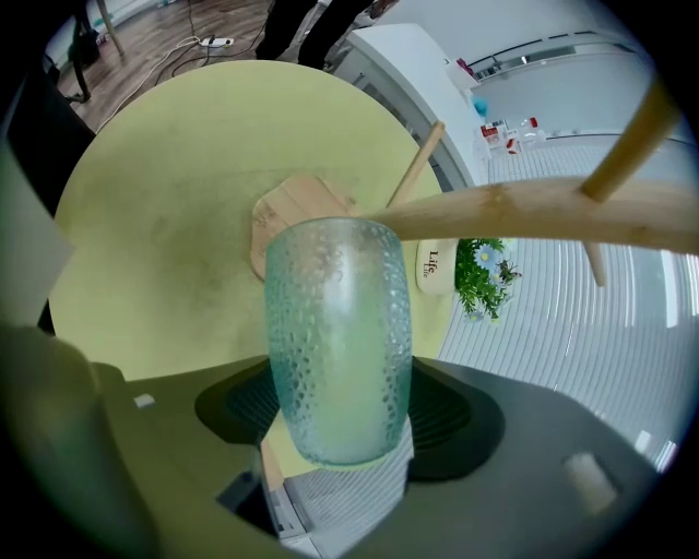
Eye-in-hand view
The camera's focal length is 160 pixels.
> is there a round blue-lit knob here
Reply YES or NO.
NO
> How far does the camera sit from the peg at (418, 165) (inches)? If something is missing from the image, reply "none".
3.5 inches, roughly.
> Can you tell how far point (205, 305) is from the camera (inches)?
Somewhere near 5.6 inches.
